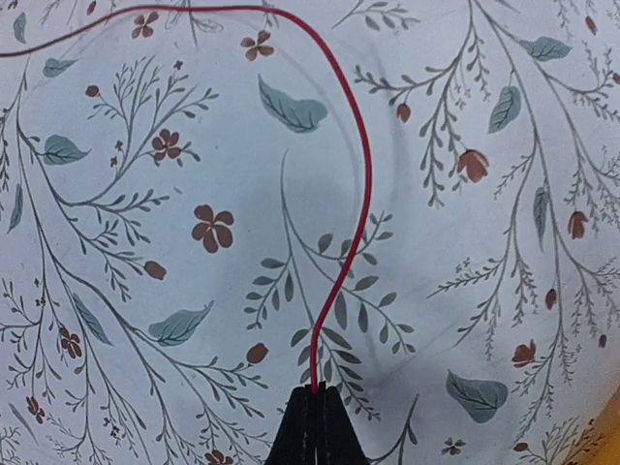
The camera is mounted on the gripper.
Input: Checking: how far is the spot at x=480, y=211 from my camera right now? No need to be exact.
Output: 105mm
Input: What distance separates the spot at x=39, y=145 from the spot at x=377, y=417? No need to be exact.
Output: 191mm
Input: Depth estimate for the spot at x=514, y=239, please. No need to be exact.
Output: 104mm
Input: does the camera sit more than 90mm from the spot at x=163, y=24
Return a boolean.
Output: true
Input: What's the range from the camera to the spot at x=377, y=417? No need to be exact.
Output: 112mm
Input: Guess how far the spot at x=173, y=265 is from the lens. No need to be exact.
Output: 114mm
